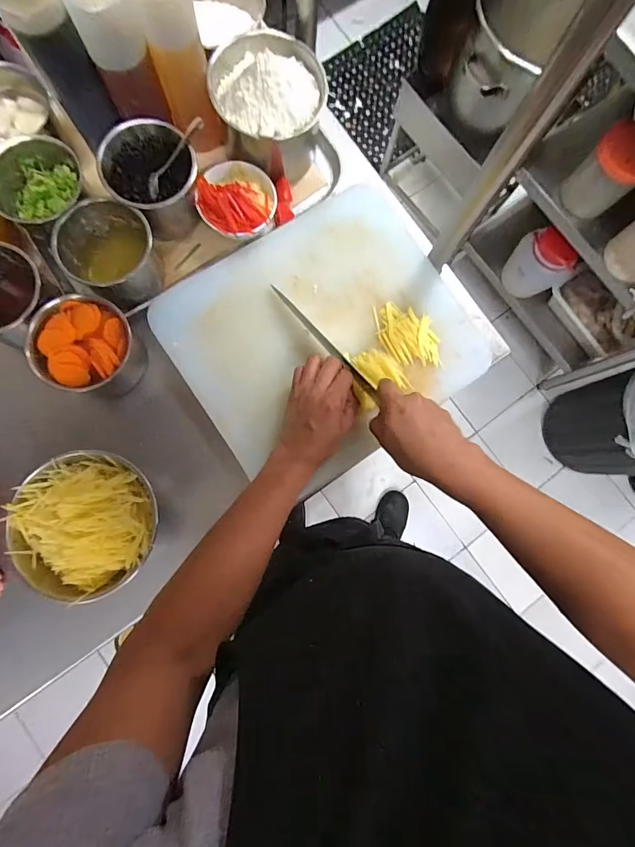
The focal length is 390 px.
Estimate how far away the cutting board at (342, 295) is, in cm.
56.1
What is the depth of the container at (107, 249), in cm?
53.2
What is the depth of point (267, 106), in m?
0.49
